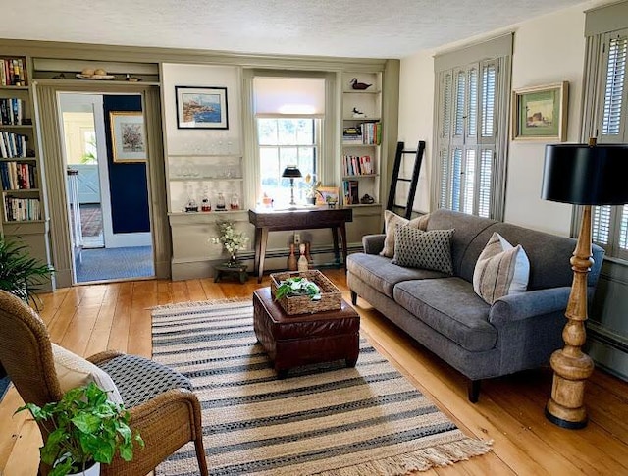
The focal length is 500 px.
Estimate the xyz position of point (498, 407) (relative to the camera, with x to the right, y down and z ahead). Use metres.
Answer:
(1.05, 0.96, 2.81)

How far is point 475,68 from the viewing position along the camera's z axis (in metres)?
4.31

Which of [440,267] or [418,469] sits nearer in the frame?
[418,469]

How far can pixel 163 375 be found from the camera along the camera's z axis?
2.18 meters

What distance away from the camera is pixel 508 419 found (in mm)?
2691

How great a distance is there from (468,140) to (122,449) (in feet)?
12.7

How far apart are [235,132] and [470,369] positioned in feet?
12.1

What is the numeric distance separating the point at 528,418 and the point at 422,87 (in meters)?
3.56

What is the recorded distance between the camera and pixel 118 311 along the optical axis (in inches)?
174

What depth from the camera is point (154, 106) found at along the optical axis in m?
5.19

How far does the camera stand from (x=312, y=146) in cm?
579

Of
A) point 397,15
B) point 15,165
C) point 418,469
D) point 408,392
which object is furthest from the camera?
point 15,165

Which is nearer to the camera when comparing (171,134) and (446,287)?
(446,287)

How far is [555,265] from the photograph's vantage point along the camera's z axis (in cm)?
304

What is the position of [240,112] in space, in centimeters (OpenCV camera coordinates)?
(-79, -136, 537)

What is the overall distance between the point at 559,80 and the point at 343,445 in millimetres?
2818

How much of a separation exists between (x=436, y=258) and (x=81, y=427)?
300 centimetres

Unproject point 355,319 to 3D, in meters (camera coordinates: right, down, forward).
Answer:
(0.27, 0.52, 3.15)

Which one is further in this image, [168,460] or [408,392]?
[408,392]

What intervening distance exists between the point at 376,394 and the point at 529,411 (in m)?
0.85

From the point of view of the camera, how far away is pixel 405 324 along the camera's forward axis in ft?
11.5

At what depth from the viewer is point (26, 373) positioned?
5.21ft

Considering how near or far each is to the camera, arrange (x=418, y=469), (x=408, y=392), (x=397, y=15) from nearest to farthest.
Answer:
(x=418, y=469) < (x=408, y=392) < (x=397, y=15)
